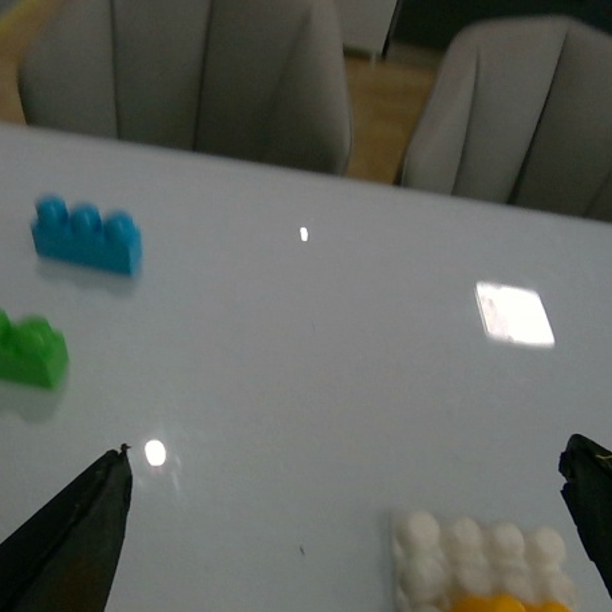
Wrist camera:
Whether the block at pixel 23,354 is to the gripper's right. No
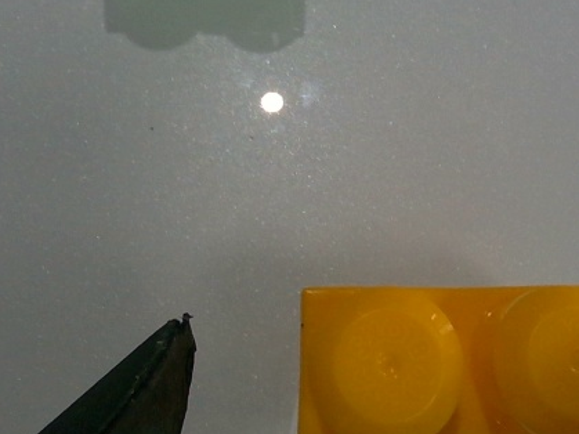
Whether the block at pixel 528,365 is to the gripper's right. Yes
